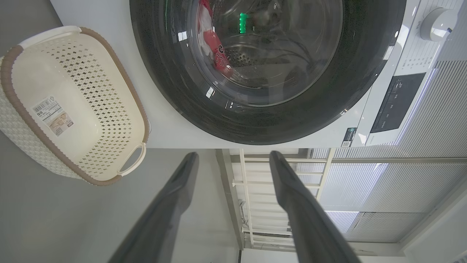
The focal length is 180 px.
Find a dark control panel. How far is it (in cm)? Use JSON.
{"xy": [398, 102], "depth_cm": 38.7}
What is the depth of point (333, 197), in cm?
164.2
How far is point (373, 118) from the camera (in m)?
0.41
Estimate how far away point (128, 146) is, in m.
0.44
